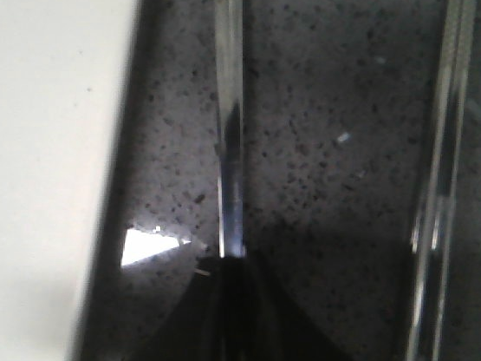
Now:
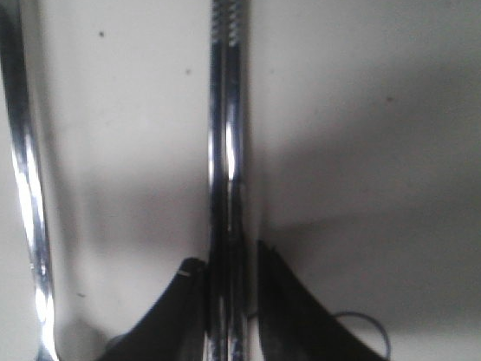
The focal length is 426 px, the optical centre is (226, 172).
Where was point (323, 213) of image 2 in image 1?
out of view
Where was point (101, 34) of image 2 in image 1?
out of view
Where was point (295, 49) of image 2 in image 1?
out of view
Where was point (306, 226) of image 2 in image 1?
out of view
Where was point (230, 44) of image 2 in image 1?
out of view
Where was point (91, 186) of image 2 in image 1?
out of view
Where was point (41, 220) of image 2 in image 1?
out of view
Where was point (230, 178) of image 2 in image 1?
out of view
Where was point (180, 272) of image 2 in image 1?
on the gripper
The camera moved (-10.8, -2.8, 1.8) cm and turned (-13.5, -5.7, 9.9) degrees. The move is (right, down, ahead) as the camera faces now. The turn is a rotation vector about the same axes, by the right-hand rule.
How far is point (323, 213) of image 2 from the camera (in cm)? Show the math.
In image 1: out of view, so can't triangulate
Depth: about 11.9 cm
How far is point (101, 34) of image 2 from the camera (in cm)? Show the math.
In image 1: out of view, so can't triangulate
Depth: about 11.3 cm
